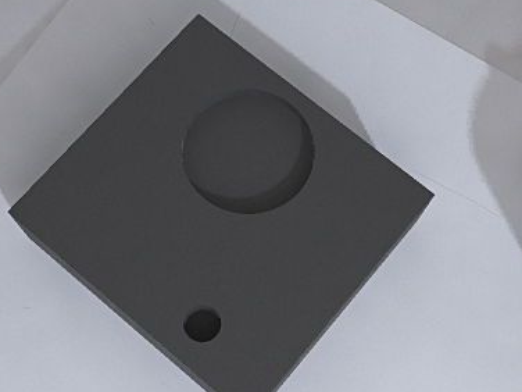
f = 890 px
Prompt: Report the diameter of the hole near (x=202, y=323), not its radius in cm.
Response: 1.3 cm

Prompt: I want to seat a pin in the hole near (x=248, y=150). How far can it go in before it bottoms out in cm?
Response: 0.5 cm

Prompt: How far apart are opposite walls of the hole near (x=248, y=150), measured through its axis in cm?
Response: 4.8 cm

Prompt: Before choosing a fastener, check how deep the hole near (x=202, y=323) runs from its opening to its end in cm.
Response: 0.9 cm

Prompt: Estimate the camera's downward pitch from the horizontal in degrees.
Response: 72°

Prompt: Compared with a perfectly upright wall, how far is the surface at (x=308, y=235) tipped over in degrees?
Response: 90°

